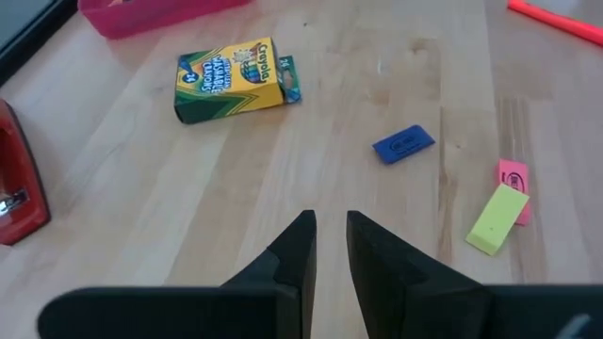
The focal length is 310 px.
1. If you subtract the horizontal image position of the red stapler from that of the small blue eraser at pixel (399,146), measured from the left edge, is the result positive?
Yes
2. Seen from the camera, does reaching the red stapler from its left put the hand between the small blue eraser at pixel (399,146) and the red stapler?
No
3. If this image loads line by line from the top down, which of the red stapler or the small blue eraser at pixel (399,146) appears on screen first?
The small blue eraser
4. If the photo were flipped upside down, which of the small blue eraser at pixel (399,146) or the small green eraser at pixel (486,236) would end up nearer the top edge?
The small green eraser
